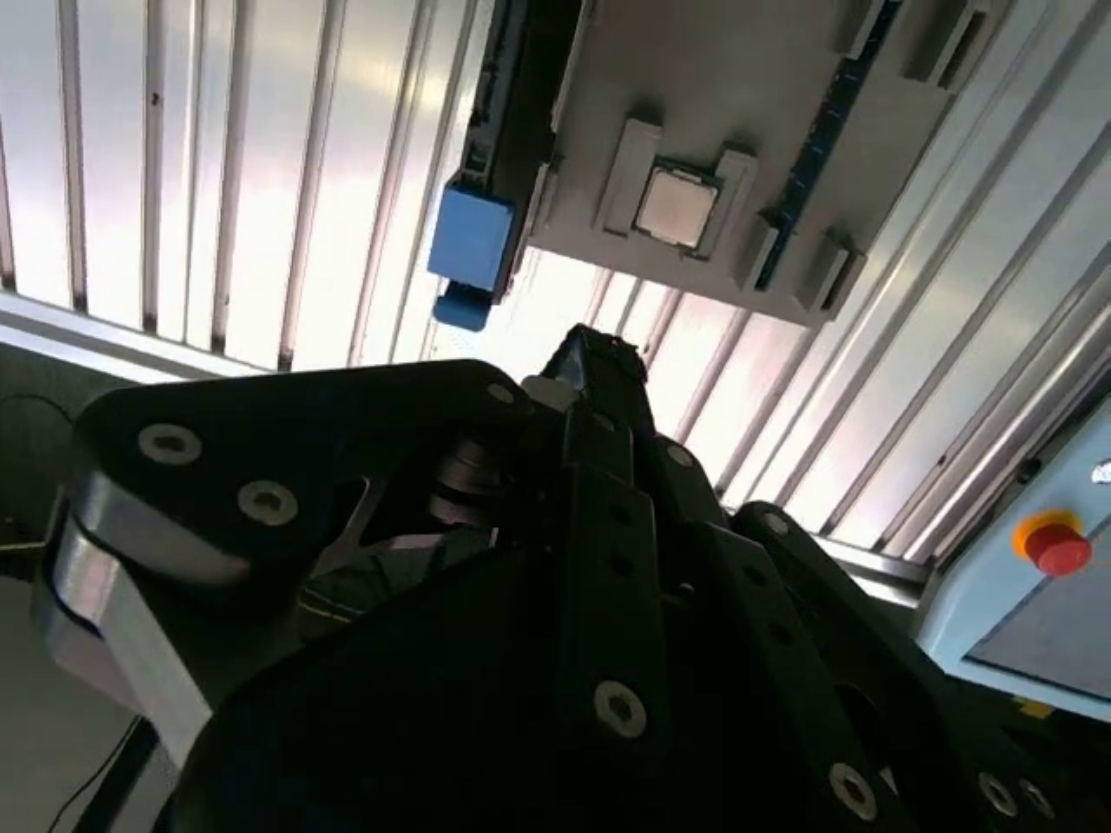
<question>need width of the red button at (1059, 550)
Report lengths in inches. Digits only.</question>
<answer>1.2</answer>
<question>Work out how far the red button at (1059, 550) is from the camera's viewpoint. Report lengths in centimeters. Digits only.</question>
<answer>37.8</answer>
